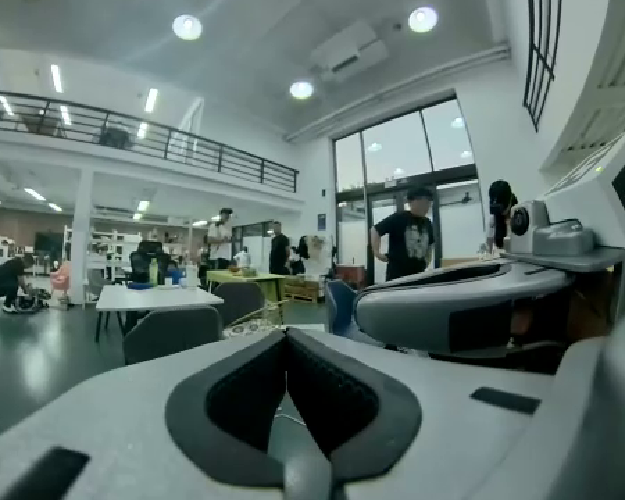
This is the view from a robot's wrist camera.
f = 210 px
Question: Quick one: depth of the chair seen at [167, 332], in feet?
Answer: 2.3 ft

